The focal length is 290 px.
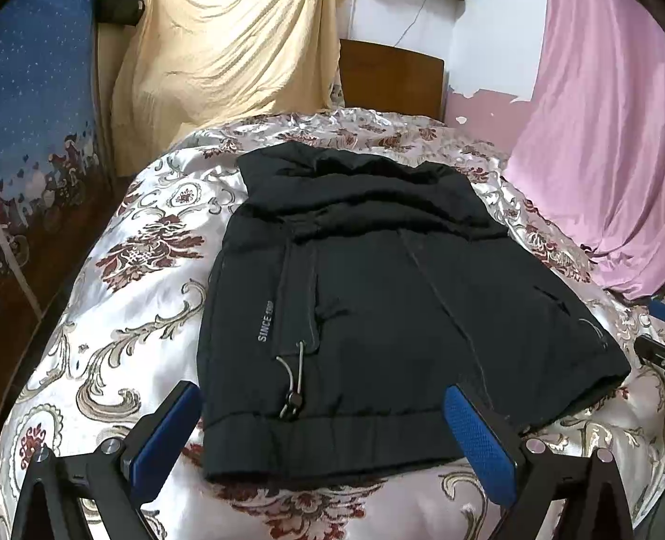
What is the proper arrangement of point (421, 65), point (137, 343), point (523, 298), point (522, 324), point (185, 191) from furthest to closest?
point (421, 65) → point (185, 191) → point (523, 298) → point (522, 324) → point (137, 343)

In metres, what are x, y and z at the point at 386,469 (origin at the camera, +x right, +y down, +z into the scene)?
(0.035, 0.122, 0.148)

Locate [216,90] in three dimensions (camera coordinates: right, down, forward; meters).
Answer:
(-0.498, -0.816, 1.044)

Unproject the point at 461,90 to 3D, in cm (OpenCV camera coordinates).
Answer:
(83.0, -118.9, 150.7)

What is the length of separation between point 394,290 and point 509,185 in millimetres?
740

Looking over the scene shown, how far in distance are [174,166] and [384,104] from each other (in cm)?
151.5

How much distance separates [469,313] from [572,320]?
0.536 feet

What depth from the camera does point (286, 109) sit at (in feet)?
4.072

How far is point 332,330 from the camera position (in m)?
0.212

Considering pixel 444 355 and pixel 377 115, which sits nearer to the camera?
pixel 444 355

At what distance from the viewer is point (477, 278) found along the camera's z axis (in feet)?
1.141

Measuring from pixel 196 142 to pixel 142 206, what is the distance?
35.7 centimetres

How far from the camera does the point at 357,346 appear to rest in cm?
20.1

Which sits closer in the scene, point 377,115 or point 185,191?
point 185,191

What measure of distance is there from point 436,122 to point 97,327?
1.925m

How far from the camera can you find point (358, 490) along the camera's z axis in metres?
0.132

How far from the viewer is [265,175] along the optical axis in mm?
484

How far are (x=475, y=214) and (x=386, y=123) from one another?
3.664 ft

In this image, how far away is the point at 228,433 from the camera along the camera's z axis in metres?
0.140

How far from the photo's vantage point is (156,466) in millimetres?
60

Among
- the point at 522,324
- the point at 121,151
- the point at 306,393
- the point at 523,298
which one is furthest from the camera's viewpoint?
the point at 121,151

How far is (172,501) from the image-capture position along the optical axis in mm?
98

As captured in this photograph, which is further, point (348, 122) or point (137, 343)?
point (348, 122)
